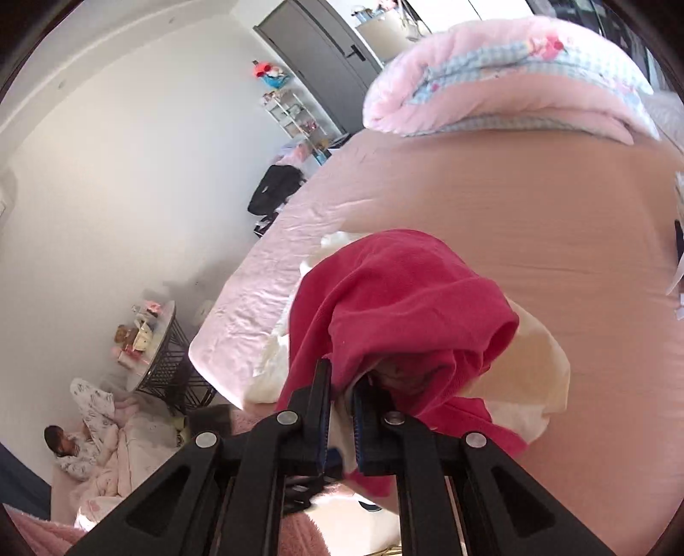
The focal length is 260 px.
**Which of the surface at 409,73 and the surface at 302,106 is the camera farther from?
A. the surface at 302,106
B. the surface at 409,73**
A

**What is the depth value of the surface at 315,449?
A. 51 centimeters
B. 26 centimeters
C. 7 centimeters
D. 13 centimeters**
C

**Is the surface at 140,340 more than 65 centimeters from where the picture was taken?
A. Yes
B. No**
A

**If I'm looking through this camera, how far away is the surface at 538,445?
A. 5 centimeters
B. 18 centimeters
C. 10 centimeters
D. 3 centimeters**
B

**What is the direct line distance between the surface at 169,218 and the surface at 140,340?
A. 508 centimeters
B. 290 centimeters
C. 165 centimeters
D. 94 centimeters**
D

